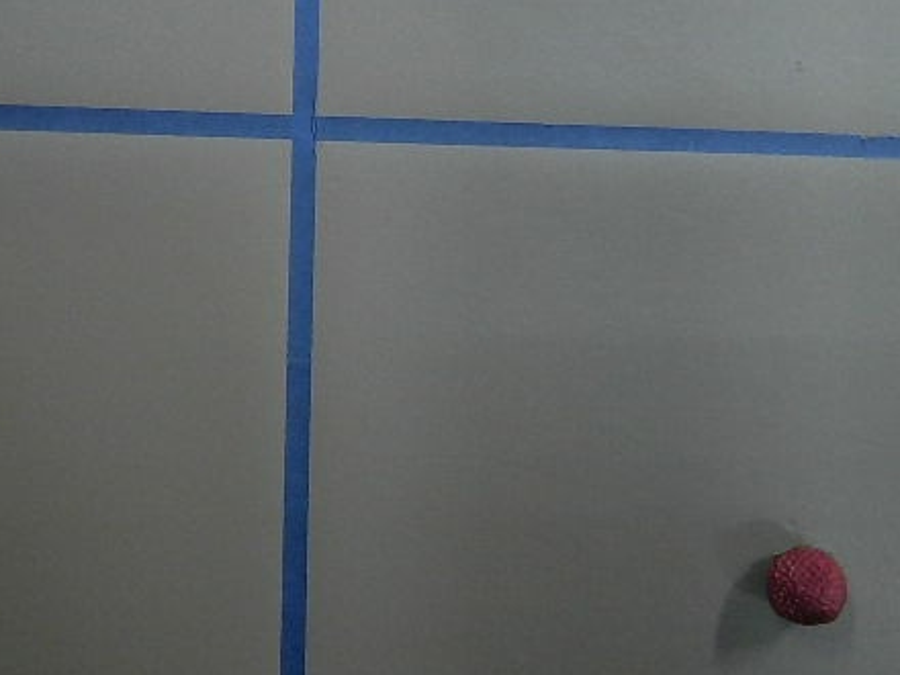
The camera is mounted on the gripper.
Operator: Determine the physical width of the red strawberry. Use inches. Roughly is fine. Format: JSON
Robot: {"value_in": 1}
Operator: How far into the scene is the red strawberry, counting from the camera? Use inches. Roughly is fine. Format: JSON
Robot: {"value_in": 15}
